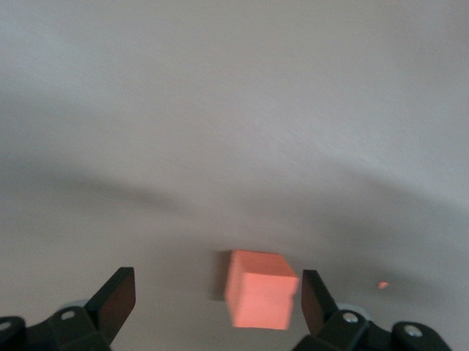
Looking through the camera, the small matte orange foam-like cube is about 286 millimetres away.
